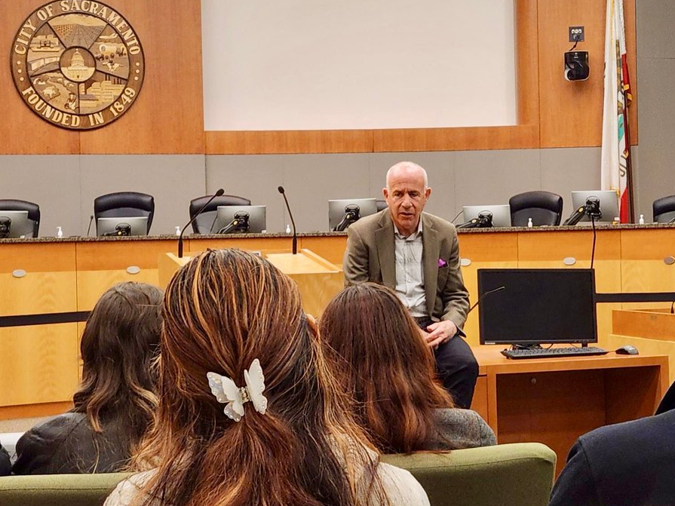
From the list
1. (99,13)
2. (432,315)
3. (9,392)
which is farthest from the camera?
(99,13)

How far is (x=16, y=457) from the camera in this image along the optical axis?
212 centimetres

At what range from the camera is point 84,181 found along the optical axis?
8844 mm

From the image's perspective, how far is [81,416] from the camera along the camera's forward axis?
2.05 metres

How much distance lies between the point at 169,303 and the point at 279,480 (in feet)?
0.85

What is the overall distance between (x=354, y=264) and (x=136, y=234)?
284cm

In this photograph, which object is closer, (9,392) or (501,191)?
(9,392)

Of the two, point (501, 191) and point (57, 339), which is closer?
point (57, 339)

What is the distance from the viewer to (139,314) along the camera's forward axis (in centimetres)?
212

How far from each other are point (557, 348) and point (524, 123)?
223 inches

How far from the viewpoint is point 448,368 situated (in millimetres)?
3772

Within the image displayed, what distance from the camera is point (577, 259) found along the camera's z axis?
6.37 m

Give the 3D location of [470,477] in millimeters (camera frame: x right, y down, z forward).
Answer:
(248, 420, 1790)

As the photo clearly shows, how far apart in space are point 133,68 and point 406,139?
2667 millimetres

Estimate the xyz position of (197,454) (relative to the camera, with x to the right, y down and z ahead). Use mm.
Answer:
(-173, 249, 1201)

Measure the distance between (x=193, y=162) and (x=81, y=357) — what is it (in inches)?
276

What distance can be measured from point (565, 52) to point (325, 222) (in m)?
2.89

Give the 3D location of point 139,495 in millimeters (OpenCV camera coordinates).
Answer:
(-247, 302, 1212)

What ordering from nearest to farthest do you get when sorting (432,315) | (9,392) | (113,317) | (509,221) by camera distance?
(113,317) < (432,315) < (9,392) < (509,221)

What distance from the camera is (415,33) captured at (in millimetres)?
9528

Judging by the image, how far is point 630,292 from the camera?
6332 millimetres

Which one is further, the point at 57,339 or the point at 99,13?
the point at 99,13

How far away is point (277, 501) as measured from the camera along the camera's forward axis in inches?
45.1
